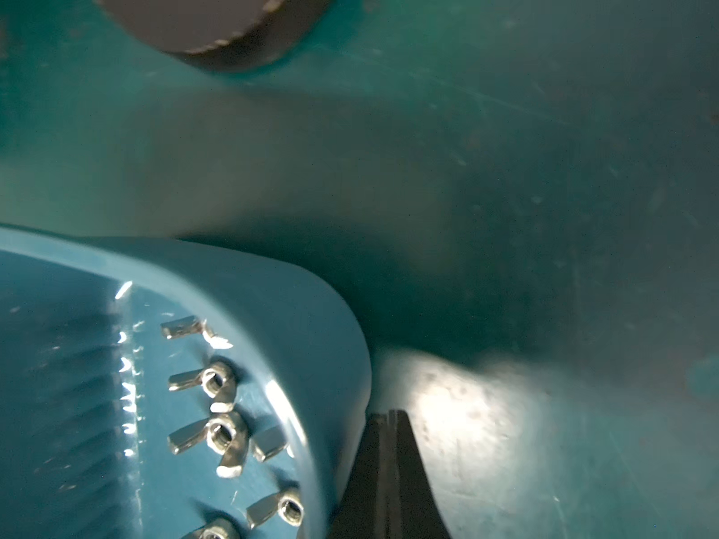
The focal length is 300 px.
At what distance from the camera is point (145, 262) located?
0.07 meters

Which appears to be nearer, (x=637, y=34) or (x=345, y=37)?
(x=637, y=34)

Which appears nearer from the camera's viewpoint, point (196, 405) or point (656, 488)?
point (656, 488)

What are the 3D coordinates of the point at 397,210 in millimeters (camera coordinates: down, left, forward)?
(-22, -15, 118)

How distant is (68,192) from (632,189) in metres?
0.27

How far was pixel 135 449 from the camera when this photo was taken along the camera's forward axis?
167 millimetres

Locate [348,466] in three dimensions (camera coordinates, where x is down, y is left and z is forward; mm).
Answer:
(46, 3, 75)

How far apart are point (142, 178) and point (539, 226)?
0.18 m

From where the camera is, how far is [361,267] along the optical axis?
12.5 cm

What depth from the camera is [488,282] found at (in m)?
0.11

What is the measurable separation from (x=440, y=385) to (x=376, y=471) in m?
0.06

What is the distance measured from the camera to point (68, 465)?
14.7 cm

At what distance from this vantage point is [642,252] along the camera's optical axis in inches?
3.72

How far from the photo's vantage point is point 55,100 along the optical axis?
16.5 centimetres

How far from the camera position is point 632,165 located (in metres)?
0.09

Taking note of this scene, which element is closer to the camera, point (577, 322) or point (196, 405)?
point (577, 322)

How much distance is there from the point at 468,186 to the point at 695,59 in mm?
69

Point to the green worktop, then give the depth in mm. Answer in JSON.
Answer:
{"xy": [541, 187], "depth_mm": 101}

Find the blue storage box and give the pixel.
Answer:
[290, 299]
